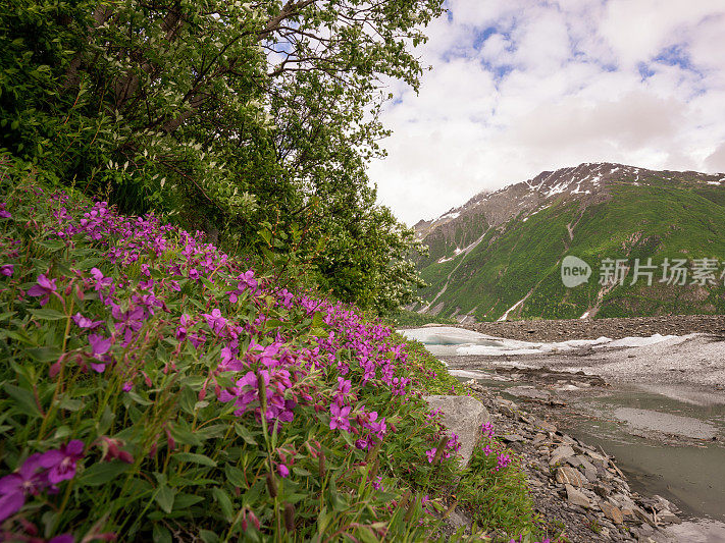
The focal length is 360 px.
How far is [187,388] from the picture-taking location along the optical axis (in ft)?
4.65

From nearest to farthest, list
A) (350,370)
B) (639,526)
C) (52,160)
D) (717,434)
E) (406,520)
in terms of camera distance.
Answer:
(406,520) → (350,370) → (52,160) → (639,526) → (717,434)

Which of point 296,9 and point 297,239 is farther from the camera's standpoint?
point 296,9

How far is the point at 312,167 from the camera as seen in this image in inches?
463

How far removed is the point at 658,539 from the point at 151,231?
457 inches

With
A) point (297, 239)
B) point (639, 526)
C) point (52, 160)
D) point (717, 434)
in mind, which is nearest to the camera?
point (297, 239)

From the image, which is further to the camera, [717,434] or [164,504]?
[717,434]

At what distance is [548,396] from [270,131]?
856 inches

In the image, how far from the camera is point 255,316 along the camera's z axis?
2472 mm

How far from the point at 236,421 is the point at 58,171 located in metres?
5.84

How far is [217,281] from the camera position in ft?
9.74

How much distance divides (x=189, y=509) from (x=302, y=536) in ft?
1.58

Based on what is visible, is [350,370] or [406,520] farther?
[350,370]

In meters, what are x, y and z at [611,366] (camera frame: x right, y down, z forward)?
(23.44, 8.94, 32.54)

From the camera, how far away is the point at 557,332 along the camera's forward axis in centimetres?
5810

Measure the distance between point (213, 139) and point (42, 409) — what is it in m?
9.58

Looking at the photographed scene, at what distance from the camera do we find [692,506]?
9310 millimetres

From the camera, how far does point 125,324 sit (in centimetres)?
157

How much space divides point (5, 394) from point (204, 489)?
93 centimetres

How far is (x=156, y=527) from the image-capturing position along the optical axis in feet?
4.40

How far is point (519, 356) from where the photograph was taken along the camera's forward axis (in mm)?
40620

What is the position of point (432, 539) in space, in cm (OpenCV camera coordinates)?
(51, 193, 256)

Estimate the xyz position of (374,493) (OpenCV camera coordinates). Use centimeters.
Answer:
(7, 120, 193)
